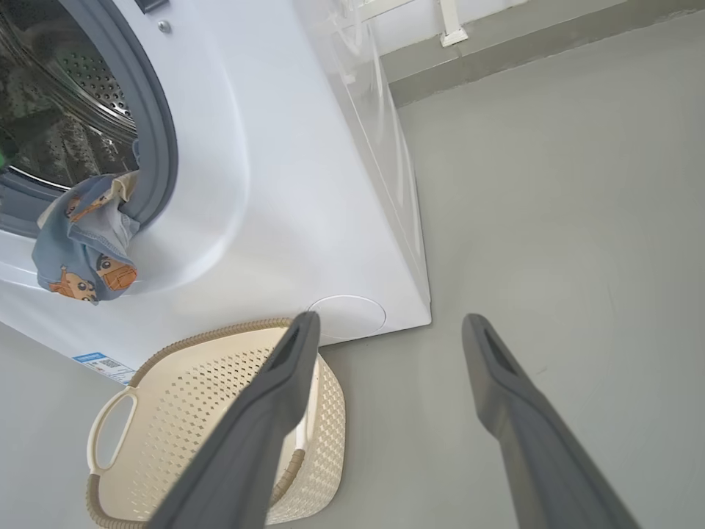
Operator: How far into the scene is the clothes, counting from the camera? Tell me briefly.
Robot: Estimated at 35.3 centimetres.
